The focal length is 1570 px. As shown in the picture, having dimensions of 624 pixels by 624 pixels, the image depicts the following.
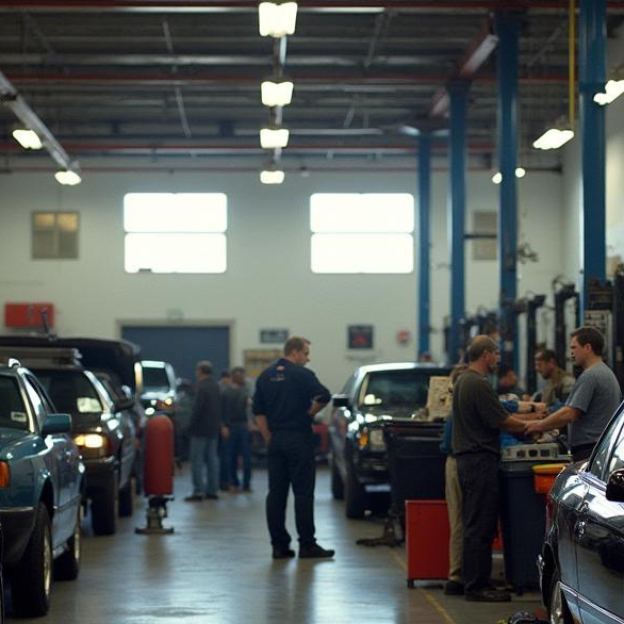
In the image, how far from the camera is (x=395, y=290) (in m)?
34.4

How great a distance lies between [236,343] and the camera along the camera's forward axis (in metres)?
34.3

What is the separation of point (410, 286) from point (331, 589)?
912 inches

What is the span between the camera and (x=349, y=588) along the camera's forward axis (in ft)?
37.9

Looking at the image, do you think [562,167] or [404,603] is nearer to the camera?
[404,603]

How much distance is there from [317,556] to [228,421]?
9.56 meters

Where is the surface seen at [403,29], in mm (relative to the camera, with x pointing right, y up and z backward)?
(1407, 4368, -24547)

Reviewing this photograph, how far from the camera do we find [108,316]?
1344 inches

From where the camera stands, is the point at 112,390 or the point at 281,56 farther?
the point at 281,56

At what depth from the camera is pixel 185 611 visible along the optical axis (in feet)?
33.7

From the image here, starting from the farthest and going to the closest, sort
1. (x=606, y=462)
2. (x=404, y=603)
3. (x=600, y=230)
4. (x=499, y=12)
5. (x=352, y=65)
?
1. (x=352, y=65)
2. (x=499, y=12)
3. (x=600, y=230)
4. (x=404, y=603)
5. (x=606, y=462)

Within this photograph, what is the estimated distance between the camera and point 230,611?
10310 mm

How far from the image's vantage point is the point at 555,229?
34.4m

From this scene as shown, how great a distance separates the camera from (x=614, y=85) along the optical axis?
58.0 ft

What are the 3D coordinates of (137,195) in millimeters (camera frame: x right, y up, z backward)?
(-3821, 2554, -34483)

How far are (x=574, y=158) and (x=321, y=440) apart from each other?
836 centimetres

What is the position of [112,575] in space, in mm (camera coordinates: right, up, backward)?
(-1586, -2092, -12322)

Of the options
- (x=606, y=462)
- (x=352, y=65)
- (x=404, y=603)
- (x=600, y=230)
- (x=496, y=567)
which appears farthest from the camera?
(x=352, y=65)

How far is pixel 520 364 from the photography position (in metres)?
24.1

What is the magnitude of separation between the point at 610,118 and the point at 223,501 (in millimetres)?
11037

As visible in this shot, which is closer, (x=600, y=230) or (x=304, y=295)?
(x=600, y=230)

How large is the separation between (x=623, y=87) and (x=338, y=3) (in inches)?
168

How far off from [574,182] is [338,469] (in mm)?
15056
